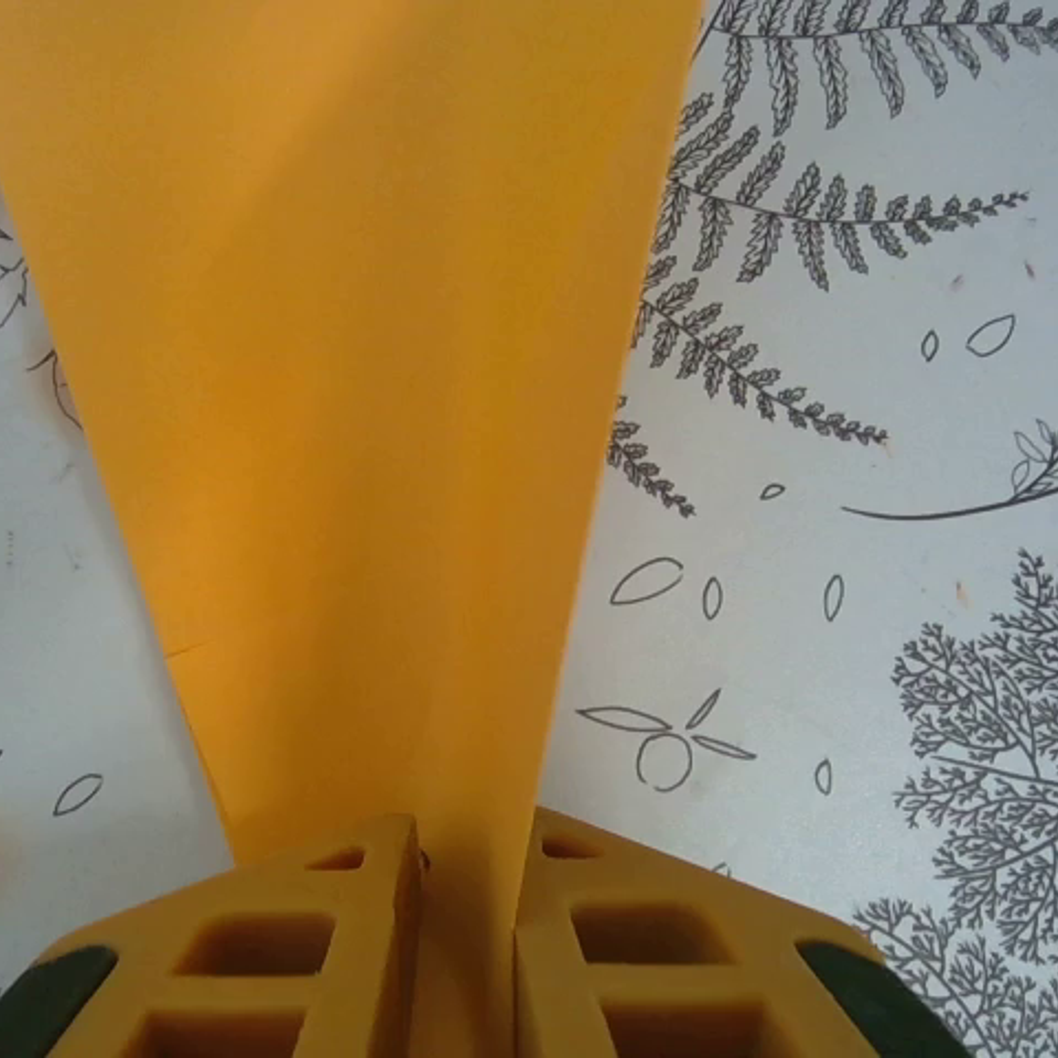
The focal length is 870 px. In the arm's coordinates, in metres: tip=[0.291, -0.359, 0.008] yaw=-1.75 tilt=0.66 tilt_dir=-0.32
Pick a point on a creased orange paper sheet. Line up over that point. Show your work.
Creased orange paper sheet: at (336, 236)
Spot straight below the gripper: (453, 852)
Gap right in the picture: about -0.013 m
Gap up in the picture: about 0.072 m
Picture right, in the arm's axes = (cos(yaw), sin(yaw)) = (cos(-1.75), sin(-1.75)) = (-0.178, -0.984)
Picture up, in the arm's axes = (-sin(yaw), cos(yaw)) = (0.984, -0.178)
Move = gap right * picture right + gap up * picture up = -0.013 * (-0.178, -0.984) + 0.072 * (0.984, -0.178) = (0.073, 0.000) m
Goal = tip + move = (0.291, -0.359) + (0.073, 0.000) = (0.364, -0.359) m
Length of the move = sqrt(0.073^2 + 0.000^2) = 0.073 m
Lined up before moving (within 0.02 m)? 0.073 >= 0.02, so no
